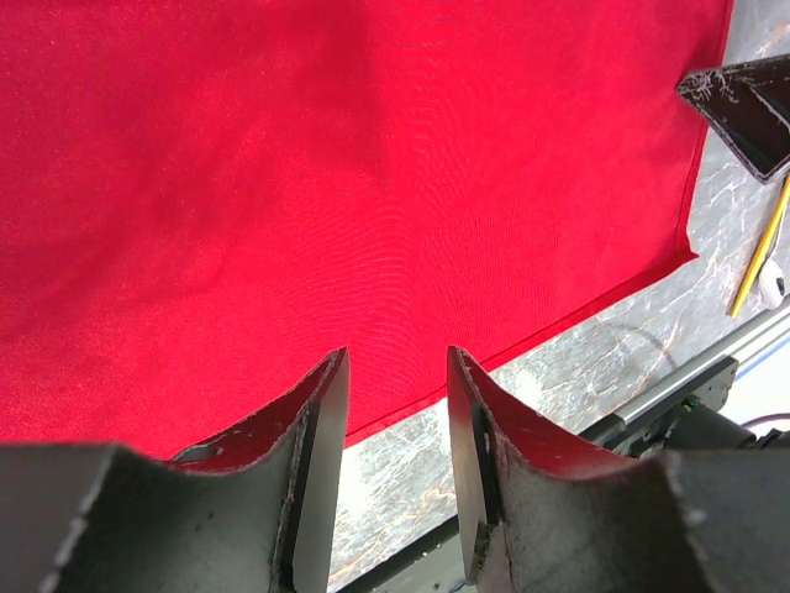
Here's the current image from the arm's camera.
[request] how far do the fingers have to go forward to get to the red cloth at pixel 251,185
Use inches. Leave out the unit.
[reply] 2.5
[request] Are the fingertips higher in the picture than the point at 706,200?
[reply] no
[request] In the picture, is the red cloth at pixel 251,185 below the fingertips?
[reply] no
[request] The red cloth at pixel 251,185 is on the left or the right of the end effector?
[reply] left
